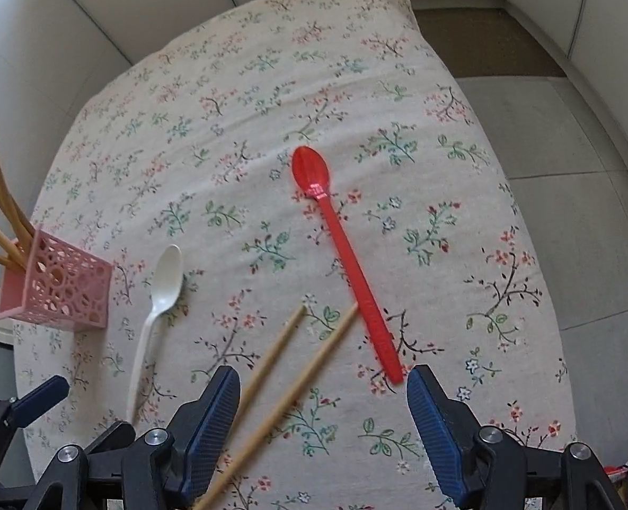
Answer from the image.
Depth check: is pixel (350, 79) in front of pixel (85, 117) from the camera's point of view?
Yes.
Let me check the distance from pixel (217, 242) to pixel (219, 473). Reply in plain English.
The direct distance between pixel (217, 242) and pixel (219, 473) works out to 7.3 inches.
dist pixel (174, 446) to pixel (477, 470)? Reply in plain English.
The vector from pixel (174, 446) to pixel (477, 470) has a length of 3.1 inches.
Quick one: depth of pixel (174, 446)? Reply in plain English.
In this image, the depth of pixel (174, 446) is roughly 2.7 inches.
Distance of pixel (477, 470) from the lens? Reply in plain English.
Measured from the camera, pixel (477, 470) is 2.4 inches away.
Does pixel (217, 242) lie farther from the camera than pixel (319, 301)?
Yes.
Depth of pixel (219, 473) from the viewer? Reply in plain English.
The z-distance from the camera to pixel (219, 473) is 7.8 inches.
